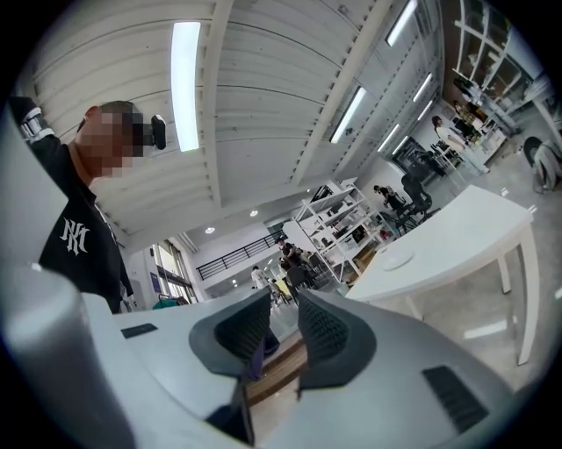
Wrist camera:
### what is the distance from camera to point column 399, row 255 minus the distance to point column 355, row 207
That's about -247 cm.

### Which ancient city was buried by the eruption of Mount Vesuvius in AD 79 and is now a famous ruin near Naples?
Pompeii

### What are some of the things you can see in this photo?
There is a white table, a white shelving unit, ceiling lights, several people and a pair of dark gripper jaws.

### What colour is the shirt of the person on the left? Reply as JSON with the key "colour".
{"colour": "black"}

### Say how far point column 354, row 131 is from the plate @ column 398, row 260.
Roughly 412 cm.

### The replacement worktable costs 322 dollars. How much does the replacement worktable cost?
The replacement worktable costs 322 dollars.

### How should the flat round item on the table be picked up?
Grip it gently by its rim.

